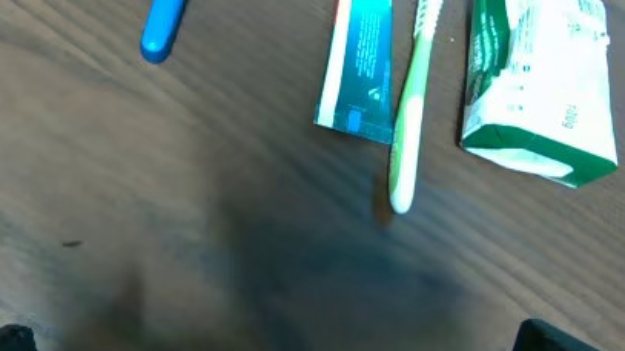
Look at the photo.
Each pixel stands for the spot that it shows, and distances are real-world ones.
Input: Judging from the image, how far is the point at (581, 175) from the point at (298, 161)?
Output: About 0.114 meters.
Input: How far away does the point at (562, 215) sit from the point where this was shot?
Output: About 0.220 meters.
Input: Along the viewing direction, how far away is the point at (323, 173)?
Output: About 0.195 meters.
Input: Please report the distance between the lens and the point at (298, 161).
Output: About 0.194 meters.
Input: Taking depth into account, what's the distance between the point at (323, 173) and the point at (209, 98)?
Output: About 0.053 meters.
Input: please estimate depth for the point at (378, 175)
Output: About 0.202 meters.
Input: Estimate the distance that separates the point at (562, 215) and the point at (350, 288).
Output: About 0.101 meters.
